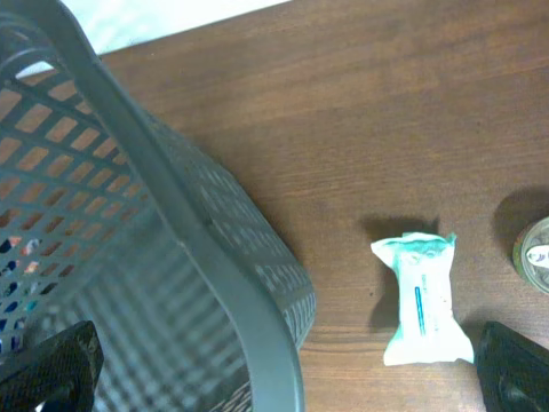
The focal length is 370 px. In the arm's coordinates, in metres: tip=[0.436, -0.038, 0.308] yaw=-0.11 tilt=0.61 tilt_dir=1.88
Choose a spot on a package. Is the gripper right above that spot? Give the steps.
Package: pixel (429, 339)
Going straight down, the gripper lands at: (371, 273)
Offset right in the picture ≈ 0.055 m
Offset up in the picture ≈ -0.057 m
Picture right, in the arm's axes = (cos(yaw), sin(yaw)) = (cos(-0.11), sin(-0.11)) = (0.994, -0.110)
Picture up, in the arm's axes = (-sin(yaw), cos(yaw)) = (0.110, 0.994)
Move = offset right × picture right + offset up × picture up = 0.055 × (0.994, -0.110) + (-0.057) × (0.110, 0.994) = (0.048, -0.063) m
Target = tip + move = (0.436, -0.038) + (0.048, -0.063) = (0.484, -0.101) m
Distance to move = √(0.048² + (-0.063)²) = 0.079 m
Lined up (within 0.02 m)? 0.079 ≥ 0.02, so no
